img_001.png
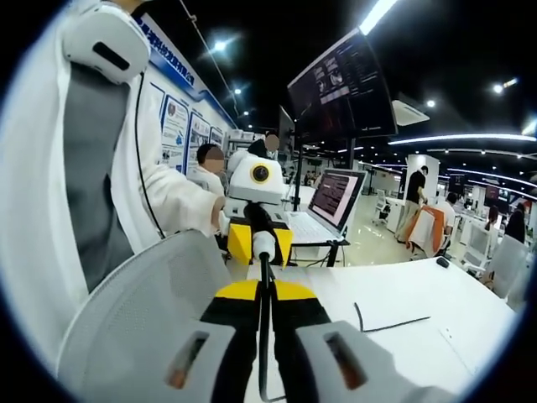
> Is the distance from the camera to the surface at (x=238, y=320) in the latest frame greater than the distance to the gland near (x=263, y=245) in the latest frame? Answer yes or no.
no
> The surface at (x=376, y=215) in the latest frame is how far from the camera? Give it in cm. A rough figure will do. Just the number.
389
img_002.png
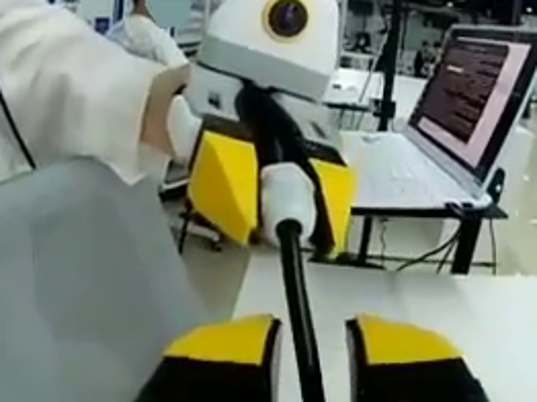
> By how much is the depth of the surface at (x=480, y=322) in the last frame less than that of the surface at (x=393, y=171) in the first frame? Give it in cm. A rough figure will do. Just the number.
406
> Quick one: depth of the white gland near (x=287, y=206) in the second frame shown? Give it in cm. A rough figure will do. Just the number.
14
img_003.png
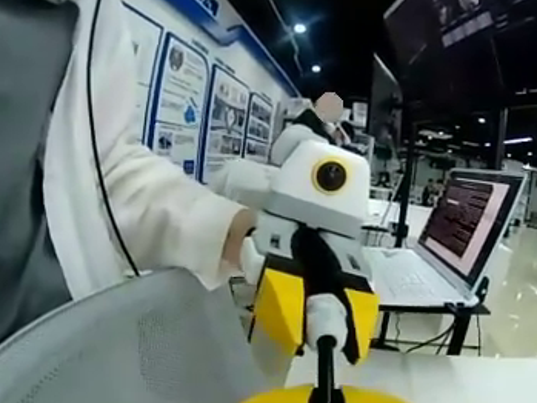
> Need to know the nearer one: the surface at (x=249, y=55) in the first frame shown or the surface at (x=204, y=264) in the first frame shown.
surface at (x=204, y=264) in the first frame shown
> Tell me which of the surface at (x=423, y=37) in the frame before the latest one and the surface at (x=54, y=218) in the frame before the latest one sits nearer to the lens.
surface at (x=54, y=218) in the frame before the latest one
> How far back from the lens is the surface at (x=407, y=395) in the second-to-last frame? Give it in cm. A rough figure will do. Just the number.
7
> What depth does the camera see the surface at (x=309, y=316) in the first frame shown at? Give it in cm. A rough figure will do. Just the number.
7
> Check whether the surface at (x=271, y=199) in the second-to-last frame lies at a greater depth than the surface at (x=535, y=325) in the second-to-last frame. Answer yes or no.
no
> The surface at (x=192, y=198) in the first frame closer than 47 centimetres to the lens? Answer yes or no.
yes
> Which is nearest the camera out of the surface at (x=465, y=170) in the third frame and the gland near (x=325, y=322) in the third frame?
gland near (x=325, y=322) in the third frame
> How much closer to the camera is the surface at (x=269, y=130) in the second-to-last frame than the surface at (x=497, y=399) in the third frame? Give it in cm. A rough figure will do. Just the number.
16
